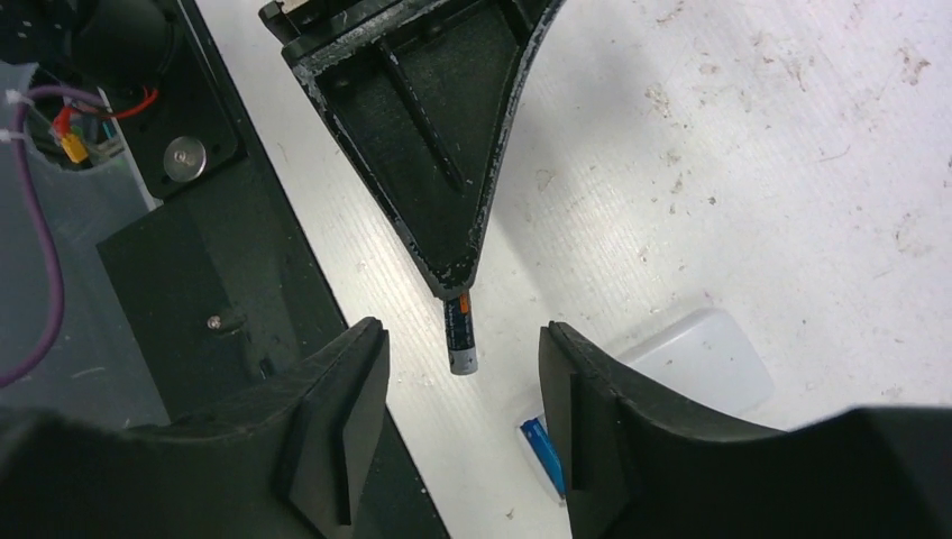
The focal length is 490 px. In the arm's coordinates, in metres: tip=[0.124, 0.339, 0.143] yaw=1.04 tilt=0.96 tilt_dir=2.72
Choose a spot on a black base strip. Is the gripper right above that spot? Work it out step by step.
Black base strip: at (225, 281)
Going straight down, the gripper lands at: (472, 325)
Error right in the picture: about -0.179 m
Error up in the picture: about 0.022 m
Picture right, in the arm's axes = (cos(yaw), sin(yaw)) = (cos(1.04), sin(1.04)) = (0.506, 0.862)
Picture up, in the arm's axes = (-sin(yaw), cos(yaw)) = (-0.862, 0.506)
Move = error right * picture right + error up * picture up = -0.179 * (0.506, 0.862) + 0.022 * (-0.862, 0.506) = (-0.110, -0.143) m
Goal = tip + move = (0.124, 0.339) + (-0.110, -0.143) = (0.014, 0.196) m
Length of the move = sqrt((-0.110)^2 + (-0.143)^2) = 0.180 m
Lined up (within 0.02 m)? 0.180 >= 0.02, so no
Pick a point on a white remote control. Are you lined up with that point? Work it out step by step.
White remote control: at (702, 356)
Going straight down, the gripper lands at: (472, 325)
Error right in the picture: about 0.104 m
Error up in the picture: about -0.020 m
Picture right, in the arm's axes = (cos(yaw), sin(yaw)) = (cos(1.04), sin(1.04)) = (0.506, 0.862)
Picture up, in the arm's axes = (-sin(yaw), cos(yaw)) = (-0.862, 0.506)
Move = error right * picture right + error up * picture up = 0.104 * (0.506, 0.862) + (-0.020) * (-0.862, 0.506) = (0.070, 0.080) m
Goal = tip + move = (0.124, 0.339) + (0.070, 0.080) = (0.194, 0.419) m
Length of the move = sqrt(0.070^2 + 0.080^2) = 0.106 m
Lined up (within 0.02 m)? 0.106 >= 0.02, so no
